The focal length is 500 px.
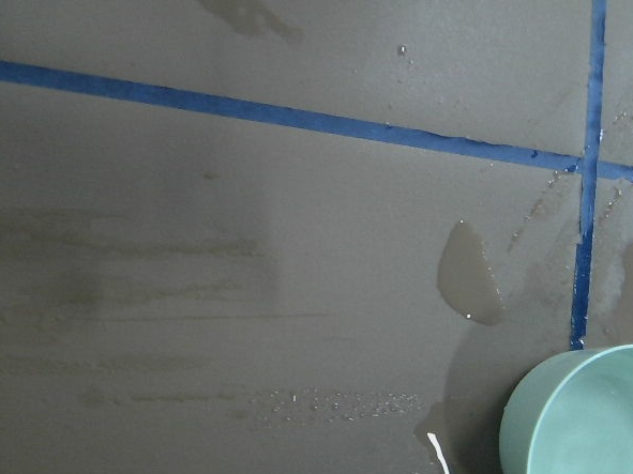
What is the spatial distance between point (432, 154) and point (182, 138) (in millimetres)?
133

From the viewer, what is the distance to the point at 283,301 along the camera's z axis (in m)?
0.254

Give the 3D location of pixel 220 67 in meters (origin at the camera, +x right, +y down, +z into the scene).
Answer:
(-0.049, -0.086, 0.254)

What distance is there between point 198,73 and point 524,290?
0.212 m

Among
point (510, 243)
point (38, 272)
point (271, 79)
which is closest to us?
point (38, 272)

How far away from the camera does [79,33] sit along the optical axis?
0.793ft

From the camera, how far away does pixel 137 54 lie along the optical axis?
0.246 meters

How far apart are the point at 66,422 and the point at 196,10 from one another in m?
0.210

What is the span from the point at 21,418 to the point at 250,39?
213 mm

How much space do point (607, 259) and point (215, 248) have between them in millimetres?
227

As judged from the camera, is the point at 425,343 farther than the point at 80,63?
Yes

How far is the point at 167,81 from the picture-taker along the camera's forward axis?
249mm

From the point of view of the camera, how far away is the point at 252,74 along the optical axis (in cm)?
25.7

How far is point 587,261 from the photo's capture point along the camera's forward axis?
0.949 feet

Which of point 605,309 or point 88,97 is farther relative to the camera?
point 605,309

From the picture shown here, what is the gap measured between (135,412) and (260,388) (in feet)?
0.197

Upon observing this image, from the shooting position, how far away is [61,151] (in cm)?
23.8

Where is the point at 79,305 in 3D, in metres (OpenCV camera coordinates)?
(-0.112, 0.032, 0.236)

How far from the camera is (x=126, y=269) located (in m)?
0.241

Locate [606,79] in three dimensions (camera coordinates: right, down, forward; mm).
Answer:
(175, -95, 299)

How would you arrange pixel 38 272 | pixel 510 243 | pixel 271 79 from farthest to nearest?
pixel 510 243 > pixel 271 79 > pixel 38 272

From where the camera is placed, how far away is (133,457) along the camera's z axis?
23.7 centimetres

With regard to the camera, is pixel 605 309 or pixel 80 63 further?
pixel 605 309
